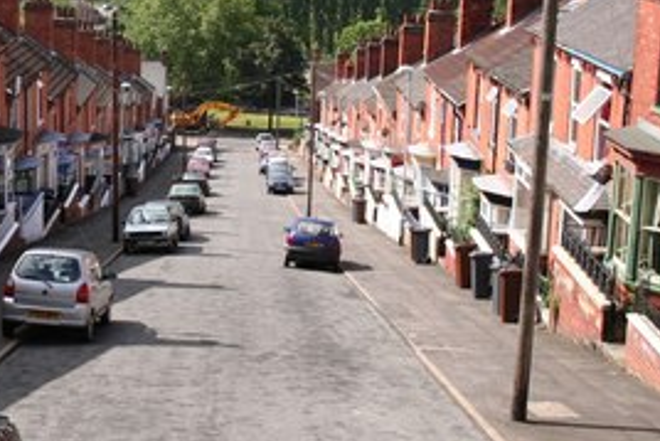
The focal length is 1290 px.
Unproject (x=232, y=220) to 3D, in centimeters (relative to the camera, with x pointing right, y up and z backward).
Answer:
(-436, 0, -5774)

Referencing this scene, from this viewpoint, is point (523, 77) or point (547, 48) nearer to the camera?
point (547, 48)

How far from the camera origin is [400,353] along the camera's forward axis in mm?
23796

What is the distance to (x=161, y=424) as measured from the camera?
1599cm

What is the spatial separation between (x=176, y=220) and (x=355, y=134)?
3327cm

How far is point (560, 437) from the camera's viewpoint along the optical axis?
676 inches

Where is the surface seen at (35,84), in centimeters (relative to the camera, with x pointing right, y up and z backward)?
(-1076, 494, -4634)

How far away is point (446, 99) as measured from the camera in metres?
46.4

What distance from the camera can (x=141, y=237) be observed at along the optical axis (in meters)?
41.1

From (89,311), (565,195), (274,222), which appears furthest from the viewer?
(274,222)

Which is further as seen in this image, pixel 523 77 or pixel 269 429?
pixel 523 77

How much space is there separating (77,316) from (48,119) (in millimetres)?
29560

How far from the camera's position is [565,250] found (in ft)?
93.1

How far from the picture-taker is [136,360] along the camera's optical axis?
20.8 meters

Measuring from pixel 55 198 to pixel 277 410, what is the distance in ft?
106

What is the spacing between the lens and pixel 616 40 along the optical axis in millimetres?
27980

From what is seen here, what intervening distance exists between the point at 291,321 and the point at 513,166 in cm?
1087

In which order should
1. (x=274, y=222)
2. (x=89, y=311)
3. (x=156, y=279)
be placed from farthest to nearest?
(x=274, y=222), (x=156, y=279), (x=89, y=311)

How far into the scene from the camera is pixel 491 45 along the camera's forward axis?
137 feet

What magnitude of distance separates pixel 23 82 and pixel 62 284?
23.2 metres

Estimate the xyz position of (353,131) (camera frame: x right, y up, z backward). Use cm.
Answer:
(134, 523, -7641)

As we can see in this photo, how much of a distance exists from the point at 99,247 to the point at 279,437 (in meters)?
27.7

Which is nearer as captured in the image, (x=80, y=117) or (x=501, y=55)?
(x=501, y=55)
